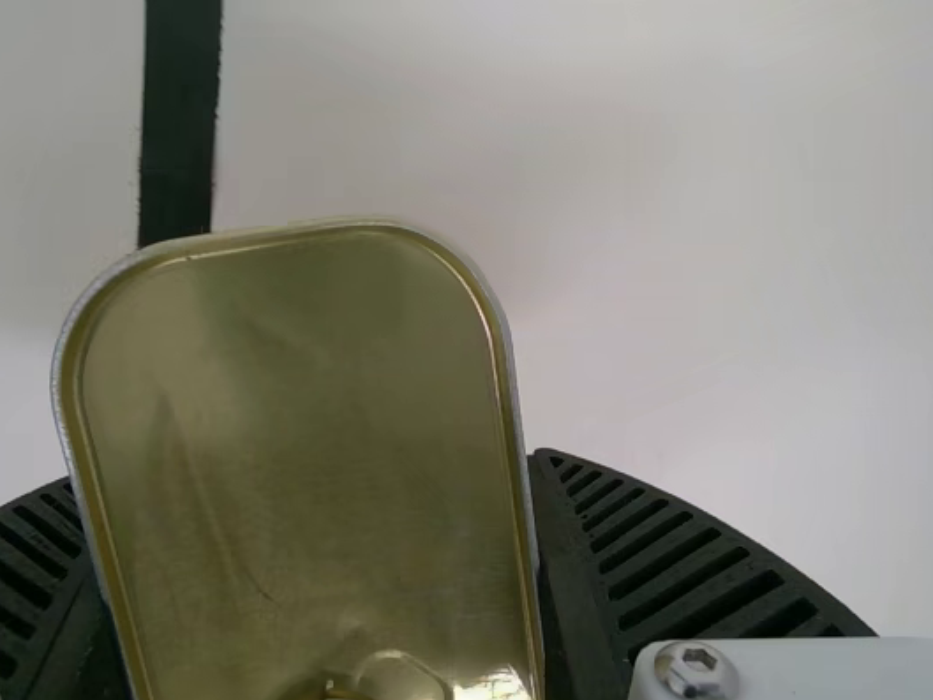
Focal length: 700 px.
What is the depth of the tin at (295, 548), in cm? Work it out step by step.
Actual span ≈ 5.5 cm
Edge pixels: (95, 570), (532, 524)
Span in the image = √((532 − 95)² + (570 − 524)²) = 439 px
Depth = focal length × actual span / span in the image = 700 × 5.5 / 439 = 8.8 cm
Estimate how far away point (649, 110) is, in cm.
20.2
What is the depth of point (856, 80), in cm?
21.4
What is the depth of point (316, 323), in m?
0.084
